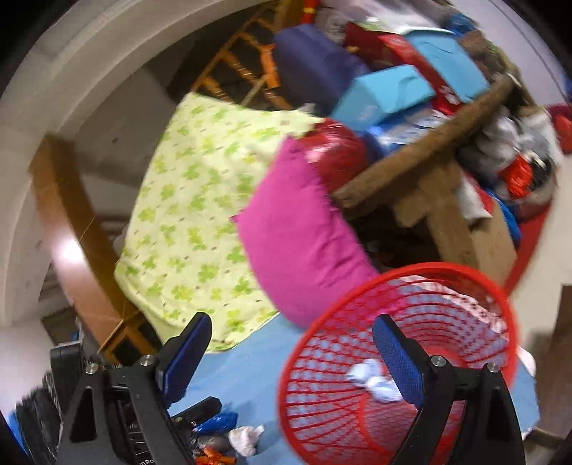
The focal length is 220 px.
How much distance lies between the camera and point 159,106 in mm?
2130

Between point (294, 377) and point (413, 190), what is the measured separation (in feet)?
1.420

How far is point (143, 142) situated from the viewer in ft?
7.980

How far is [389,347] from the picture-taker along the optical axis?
0.100 meters

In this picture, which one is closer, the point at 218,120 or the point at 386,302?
the point at 386,302

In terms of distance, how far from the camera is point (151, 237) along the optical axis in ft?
3.780

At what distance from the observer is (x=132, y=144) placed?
2261 millimetres

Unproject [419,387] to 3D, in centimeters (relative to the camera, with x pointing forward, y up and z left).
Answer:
(6.5, -5.5, -5.2)

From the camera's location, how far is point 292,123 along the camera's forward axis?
622 mm

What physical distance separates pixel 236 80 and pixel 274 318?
2.323 metres

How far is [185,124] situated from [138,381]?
1.445 metres

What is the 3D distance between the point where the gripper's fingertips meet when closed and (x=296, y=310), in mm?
363

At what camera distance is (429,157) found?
1.328 feet

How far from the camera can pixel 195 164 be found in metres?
1.134

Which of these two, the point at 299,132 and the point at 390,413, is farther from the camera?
the point at 299,132

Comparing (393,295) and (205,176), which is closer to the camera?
(393,295)

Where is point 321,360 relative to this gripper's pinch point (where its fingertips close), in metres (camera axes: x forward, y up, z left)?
(0.123, -0.099, -0.038)

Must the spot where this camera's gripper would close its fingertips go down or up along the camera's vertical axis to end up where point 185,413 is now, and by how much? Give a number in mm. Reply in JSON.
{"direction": "down", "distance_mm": 97}

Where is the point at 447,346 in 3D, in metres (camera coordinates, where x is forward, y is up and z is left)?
(0.229, -0.132, -0.220)

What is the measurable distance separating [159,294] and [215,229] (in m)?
0.528

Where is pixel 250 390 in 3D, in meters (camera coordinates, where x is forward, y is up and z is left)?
(0.459, -0.340, 0.096)

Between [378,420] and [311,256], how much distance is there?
0.276 metres

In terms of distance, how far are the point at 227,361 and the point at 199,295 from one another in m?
0.490

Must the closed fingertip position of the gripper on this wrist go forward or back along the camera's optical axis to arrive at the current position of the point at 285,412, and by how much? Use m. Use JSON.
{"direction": "forward", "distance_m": 0.047}

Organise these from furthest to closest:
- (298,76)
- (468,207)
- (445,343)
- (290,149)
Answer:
(298,76)
(468,207)
(290,149)
(445,343)

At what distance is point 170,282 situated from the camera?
113.2 centimetres

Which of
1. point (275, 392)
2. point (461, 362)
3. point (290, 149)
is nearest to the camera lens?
point (461, 362)
